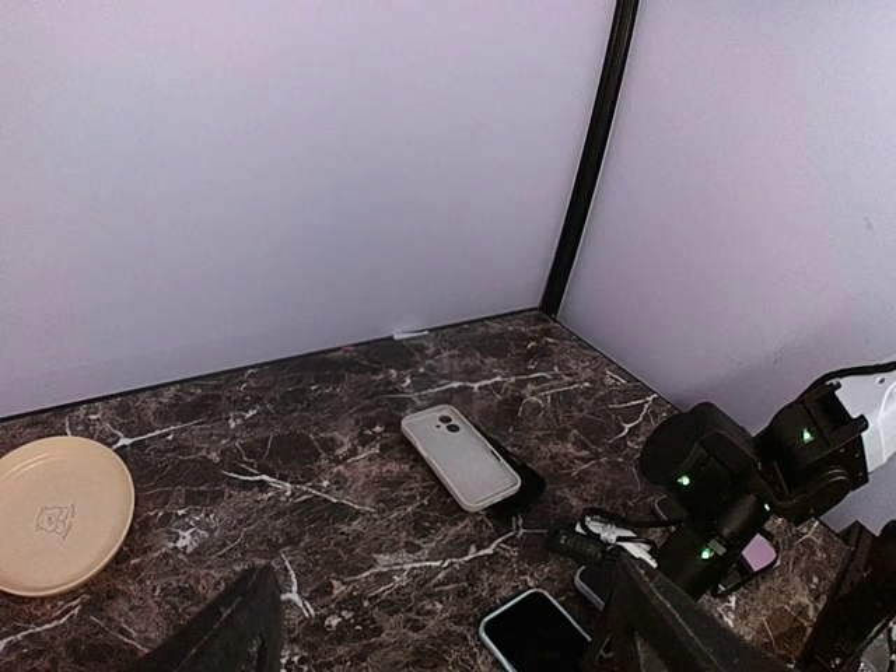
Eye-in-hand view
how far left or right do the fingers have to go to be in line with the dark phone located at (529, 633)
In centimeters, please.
7.8 cm to the right
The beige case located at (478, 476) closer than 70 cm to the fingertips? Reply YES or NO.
YES
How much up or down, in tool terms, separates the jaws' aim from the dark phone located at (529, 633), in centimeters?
29.4 cm down
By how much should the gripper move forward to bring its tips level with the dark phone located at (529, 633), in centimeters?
16.3 cm
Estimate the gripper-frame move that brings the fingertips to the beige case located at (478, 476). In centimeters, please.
4.0 cm to the right, 25.4 cm down, 33.8 cm forward
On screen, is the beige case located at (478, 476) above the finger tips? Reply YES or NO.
YES
